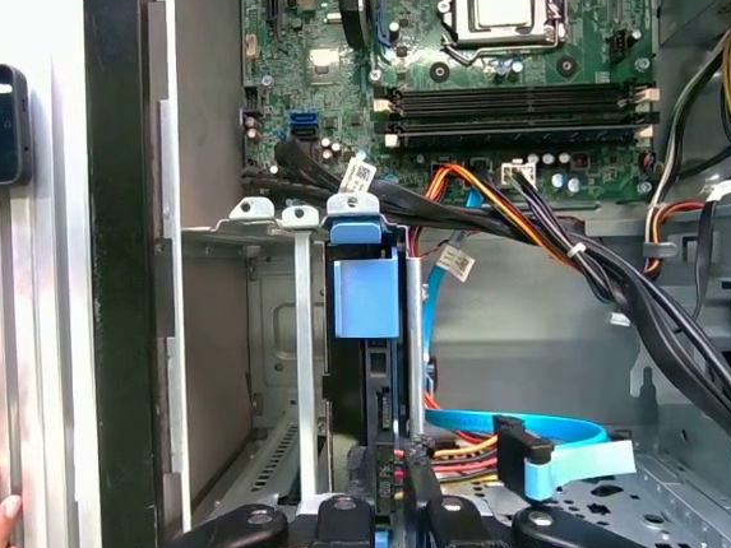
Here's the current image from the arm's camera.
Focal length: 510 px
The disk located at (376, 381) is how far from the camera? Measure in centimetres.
17.3
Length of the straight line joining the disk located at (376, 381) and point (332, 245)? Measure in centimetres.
4.9
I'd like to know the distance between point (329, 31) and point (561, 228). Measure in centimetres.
18.2
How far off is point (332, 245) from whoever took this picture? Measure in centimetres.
17.0
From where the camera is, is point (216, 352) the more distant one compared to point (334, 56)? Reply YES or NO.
NO
